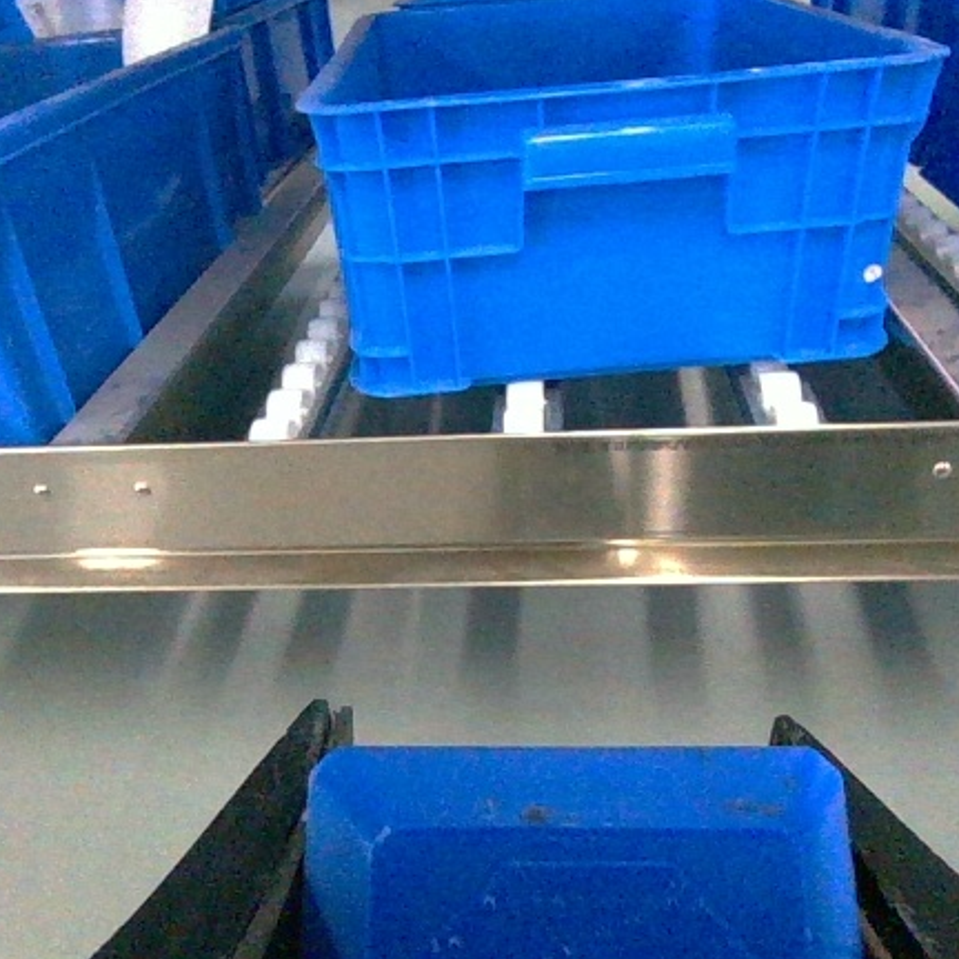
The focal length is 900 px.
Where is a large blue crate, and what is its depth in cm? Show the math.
Location: (660, 189)
Edges: (331, 206), (904, 159)
Apparent span = sqrt((904 - 331)^2 + (206 - 159)^2) = 575 px
Real span: about 29.5 cm
Depth = focal length * real span / apparent span = 900 * 29.5 / 575 = 46.2 cm
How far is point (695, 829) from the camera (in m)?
0.065
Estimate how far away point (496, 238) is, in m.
0.469
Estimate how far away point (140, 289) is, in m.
0.601
